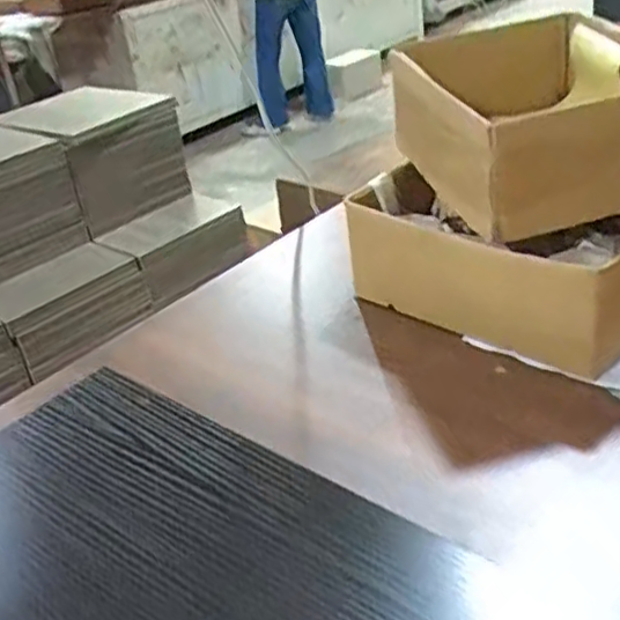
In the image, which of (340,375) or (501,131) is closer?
(501,131)

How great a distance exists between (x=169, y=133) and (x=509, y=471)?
1246 mm

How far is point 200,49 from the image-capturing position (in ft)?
9.06

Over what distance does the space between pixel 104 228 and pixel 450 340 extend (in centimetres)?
108.5

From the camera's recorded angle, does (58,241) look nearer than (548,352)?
No

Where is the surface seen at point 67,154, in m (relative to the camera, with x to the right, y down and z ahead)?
(-0.480, -0.308, 1.550)

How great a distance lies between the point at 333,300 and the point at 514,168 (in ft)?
0.92

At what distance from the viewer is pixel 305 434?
0.73 metres

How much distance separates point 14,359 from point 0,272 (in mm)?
222

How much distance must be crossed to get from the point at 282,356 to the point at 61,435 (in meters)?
0.29

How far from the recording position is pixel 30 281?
5.318ft

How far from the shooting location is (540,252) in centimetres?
73.6

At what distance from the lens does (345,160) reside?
2.81m

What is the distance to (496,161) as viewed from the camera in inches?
26.37

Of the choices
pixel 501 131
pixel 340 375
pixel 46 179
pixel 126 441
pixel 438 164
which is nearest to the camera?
pixel 126 441

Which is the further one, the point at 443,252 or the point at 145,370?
the point at 145,370

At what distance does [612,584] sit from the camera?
22.44 inches

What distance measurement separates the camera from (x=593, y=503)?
61.5 centimetres

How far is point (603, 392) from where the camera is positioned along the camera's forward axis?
2.385 feet

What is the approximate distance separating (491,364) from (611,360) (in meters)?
0.11

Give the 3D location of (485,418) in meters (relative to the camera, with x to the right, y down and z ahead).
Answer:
(0.171, 0.105, 0.754)

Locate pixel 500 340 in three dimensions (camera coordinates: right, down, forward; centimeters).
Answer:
(20.1, 3.2, 81.3)

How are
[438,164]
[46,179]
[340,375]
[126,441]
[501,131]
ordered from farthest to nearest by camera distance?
[46,179] → [438,164] → [340,375] → [501,131] → [126,441]
